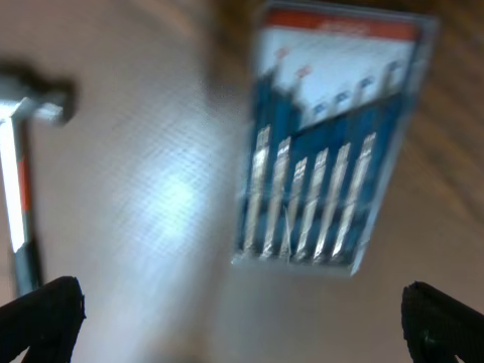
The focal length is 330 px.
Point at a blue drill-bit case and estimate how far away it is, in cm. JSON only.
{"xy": [340, 62], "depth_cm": 14.7}
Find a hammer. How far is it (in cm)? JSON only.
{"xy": [17, 99], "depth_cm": 16.1}
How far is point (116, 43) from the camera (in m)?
0.15
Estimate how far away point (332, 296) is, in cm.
21.2
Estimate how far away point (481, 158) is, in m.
0.17
